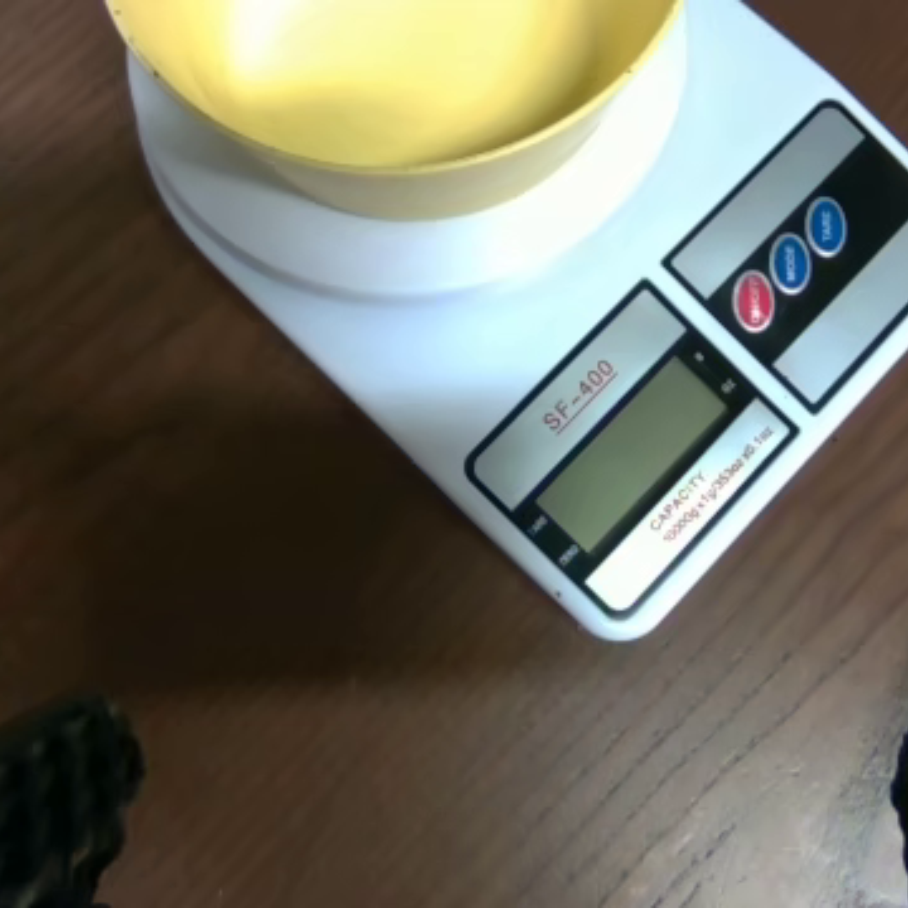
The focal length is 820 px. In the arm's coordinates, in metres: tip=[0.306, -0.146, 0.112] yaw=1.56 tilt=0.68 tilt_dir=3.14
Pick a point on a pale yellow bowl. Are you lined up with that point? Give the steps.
Pale yellow bowl: at (412, 102)
Spot straight below the gripper: (520, 686)
Gap right in the picture ≈ -0.027 m
Gap up in the picture ≈ 0.137 m
Picture right, in the arm's axes = (cos(yaw), sin(yaw)) = (cos(1.56), sin(1.56)) = (0.011, 1.000)
Picture up, in the arm's axes = (-sin(yaw), cos(yaw)) = (-1.000, 0.011)
Move = gap right * picture right + gap up * picture up = -0.027 * (0.011, 1.000) + 0.137 * (-1.000, 0.011) = (-0.137, -0.025) m
New position = tip + move = (0.306, -0.146) + (-0.137, -0.025) = (0.169, -0.171) m
Length of the move = sqrt((-0.137)^2 + (-0.025)^2) = 0.139 m
Lined up (within 0.02 m)? 0.139 >= 0.02, so no
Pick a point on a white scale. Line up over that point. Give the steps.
White scale: at (609, 341)
Spot straight below the gripper: (520, 686)
Gap right in the picture ≈ 0.021 m
Gap up in the picture ≈ 0.084 m
Picture right, in the arm's axes = (cos(yaw), sin(yaw)) = (cos(1.56), sin(1.56)) = (0.011, 1.000)
Picture up, in the arm's axes = (-sin(yaw), cos(yaw)) = (-1.000, 0.011)
Move = gap right * picture right + gap up * picture up = 0.021 * (0.011, 1.000) + 0.084 * (-1.000, 0.011) = (-0.084, 0.022) m
New position = tip + move = (0.306, -0.146) + (-0.084, 0.022) = (0.222, -0.124) m
Length of the move = sqrt((-0.084)^2 + 0.022^2) = 0.087 m
Already lined up (within 0.02 m)? 0.087 >= 0.02, so no
